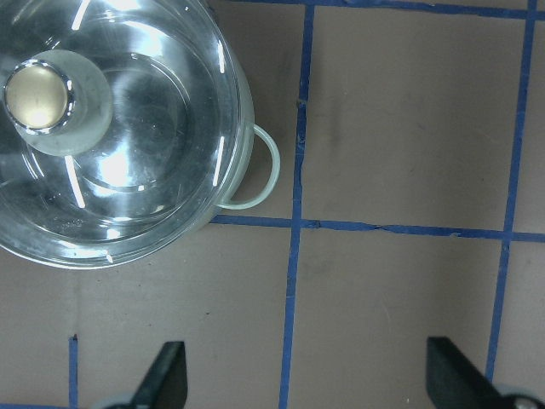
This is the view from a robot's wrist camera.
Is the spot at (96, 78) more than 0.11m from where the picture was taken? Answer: yes
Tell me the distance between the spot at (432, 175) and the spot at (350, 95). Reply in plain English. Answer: They're about 0.124m apart.
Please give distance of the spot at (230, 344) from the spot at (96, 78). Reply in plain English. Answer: Best guess: 0.316m.
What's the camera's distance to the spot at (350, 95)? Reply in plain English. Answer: 0.425m from the camera.
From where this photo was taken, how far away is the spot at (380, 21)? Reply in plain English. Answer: Around 0.417m.
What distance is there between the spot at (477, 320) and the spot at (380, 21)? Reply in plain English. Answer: roughly 0.347m
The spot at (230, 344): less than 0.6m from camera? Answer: yes
